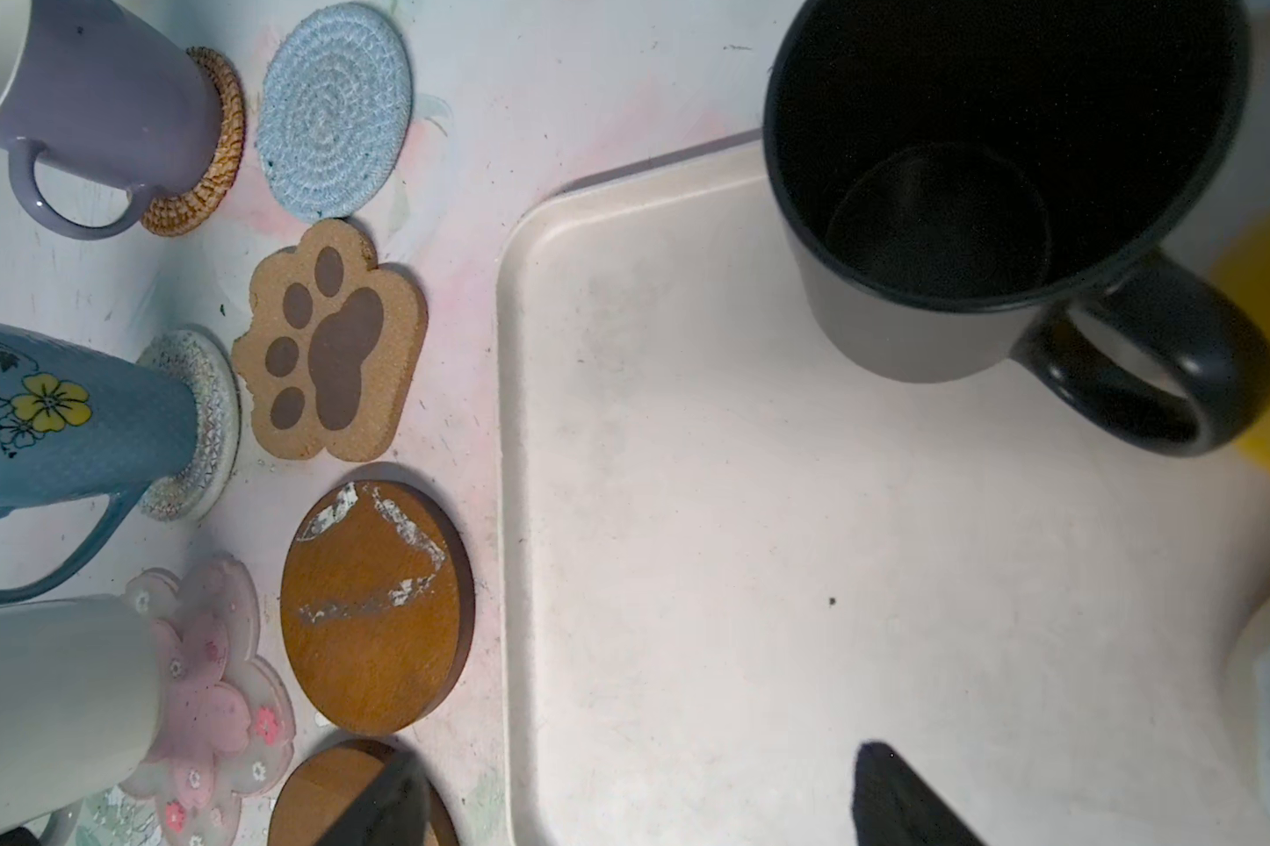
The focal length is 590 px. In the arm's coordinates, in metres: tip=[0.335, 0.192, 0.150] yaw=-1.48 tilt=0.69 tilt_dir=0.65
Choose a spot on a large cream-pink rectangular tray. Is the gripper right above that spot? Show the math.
Large cream-pink rectangular tray: pixel (688, 527)
Going straight down, the gripper lands at: (773, 621)
Offset right in the image ≈ -0.031 m
Offset up in the image ≈ 0.031 m
Image right, in the arm's axes = (cos(yaw), sin(yaw)) = (cos(-1.48), sin(-1.48)) = (0.091, -0.996)
Image up, in the arm's axes = (-sin(yaw), cos(yaw)) = (0.996, 0.091)
Move = offset right × image right + offset up × image up = -0.031 × (0.091, -0.996) + 0.031 × (0.996, 0.091) = (0.028, 0.034) m
New position = tip + move = (0.335, 0.192) + (0.028, 0.034) = (0.363, 0.226) m
Distance to move = √(0.028² + 0.034²) = 0.044 m
Lined up (within 0.02 m)? 0.044 ≥ 0.02, so no
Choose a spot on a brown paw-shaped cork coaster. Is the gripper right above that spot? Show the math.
Brown paw-shaped cork coaster: pixel (332, 339)
Going straight down, the gripper lands at: (773, 621)
Offset right in the image ≈ -0.218 m
Offset up in the image ≈ 0.119 m
Image right, in the arm's axes = (cos(yaw), sin(yaw)) = (cos(-1.48), sin(-1.48)) = (0.091, -0.996)
Image up, in the arm's axes = (-sin(yaw), cos(yaw)) = (0.996, 0.091)
Move = offset right × image right + offset up × image up = -0.218 × (0.091, -0.996) + 0.119 × (0.996, 0.091) = (0.099, 0.228) m
New position = tip + move = (0.335, 0.192) + (0.099, 0.228) = (0.434, 0.420) m
Distance to move = √(0.099² + 0.228²) = 0.249 m
Lined up (within 0.02 m)? 0.249 ≥ 0.02, so no
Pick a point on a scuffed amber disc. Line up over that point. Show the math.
Scuffed amber disc: pixel (374, 609)
Going straight down, the gripper lands at: (773, 621)
Offset right in the image ≈ -0.181 m
Offset up in the image ≈ -0.006 m (as if seen from straight overhead; perspective puts the point's pixel above the landing spot)
Image right, in the arm's axes = (cos(yaw), sin(yaw)) = (cos(-1.48), sin(-1.48)) = (0.091, -0.996)
Image up, in the arm's axes = (-sin(yaw), cos(yaw)) = (0.996, 0.091)
Move = offset right × image right + offset up × image up = -0.181 × (0.091, -0.996) + (-0.006) × (0.996, 0.091) = (-0.022, 0.180) m
New position = tip + move = (0.335, 0.192) + (-0.022, 0.180) = (0.313, 0.372) m
Distance to move = √((-0.022)² + 0.180²) = 0.181 m
Lined up before the move (within 0.02 m)? 0.181 ≥ 0.02, so no
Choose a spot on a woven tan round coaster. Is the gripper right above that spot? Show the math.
Woven tan round coaster: pixel (232, 133)
Going straight down, the gripper lands at: (773, 621)
Offset right in the image ≈ -0.300 m
Offset up in the image ≈ 0.242 m
Image right, in the arm's axes = (cos(yaw), sin(yaw)) = (cos(-1.48), sin(-1.48)) = (0.091, -0.996)
Image up, in the arm's axes = (-sin(yaw), cos(yaw)) = (0.996, 0.091)
Move = offset right × image right + offset up × image up = -0.300 × (0.091, -0.996) + 0.242 × (0.996, 0.091) = (0.214, 0.321) m
New position = tip + move = (0.335, 0.192) + (0.214, 0.321) = (0.549, 0.513) m
Distance to move = √(0.214² + 0.321²) = 0.386 m
Lined up (within 0.02 m)? 0.386 ≥ 0.02, so no
